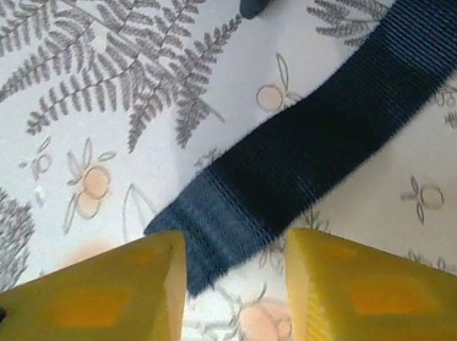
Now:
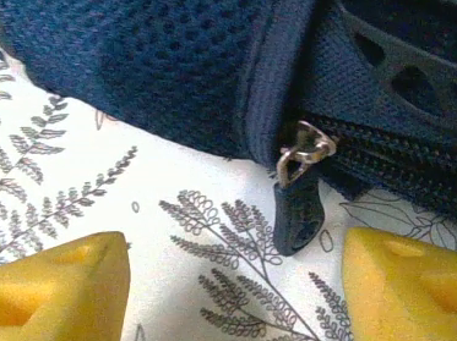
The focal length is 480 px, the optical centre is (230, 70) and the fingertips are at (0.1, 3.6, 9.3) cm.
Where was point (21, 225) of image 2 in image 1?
[165, 23]
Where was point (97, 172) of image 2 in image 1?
out of view
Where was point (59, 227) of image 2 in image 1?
[192, 15]
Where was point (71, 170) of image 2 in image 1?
out of view
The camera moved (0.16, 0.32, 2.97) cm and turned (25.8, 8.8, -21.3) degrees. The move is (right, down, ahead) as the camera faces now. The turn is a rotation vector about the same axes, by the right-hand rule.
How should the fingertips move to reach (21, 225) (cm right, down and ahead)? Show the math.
Match in image 1: (165, 23)
Lens distortion: small
With the camera's turn undone = (165, 23) rotated by (-25.8, -8.8, 21.3) degrees = (64, 206)
Parallax in x = 64 − 21 = 43 px
Pixels from centre = 64 − 230 = -166 px
Depth = (focal length × move right − pixels from centre × move ahead) / parallax = (480 × 0.16 − (-166) × 2.97) / 43 = (76.8 − (-493.02)) / 43 = 569.82 / 43 = 13.3 cm
Right of the camera = (x − centre x) × depth / focal length = (21 − 230) × 13.3 / 480 = -5.8 cm
Down from the camera = (y − centre y) × depth / focal length = (225 − 70) × 13.3 / 480 = 4.3 cm
Offset = (right, down, depth) − fingertips = (-5.8, 4.3, 13.3) − (0.1, 3.6, 9.3) = (-5.9, 0.7, 4.0) cm
Between the fingers? no
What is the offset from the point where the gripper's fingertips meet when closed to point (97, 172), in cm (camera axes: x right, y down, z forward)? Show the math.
Match in image 1: out of view, so can't triangulate
Estimated depth ≈ 13.3 cm
Right of the camera = (x − centre x) × depth / focal length = (97 − 230) × 13.3 / 480 = -3.7 cm
Down from the camera = (y − centre y) × depth / focal length = (172 − 70) × 13.3 / 480 = 2.8 cm
Offset = (right, down, depth) − fingertips = (-3.7, 2.8, 13.3) − (0.1, 3.6, 9.3) = (-3.8, -0.8, 4.0) cm
Between the fingers? no
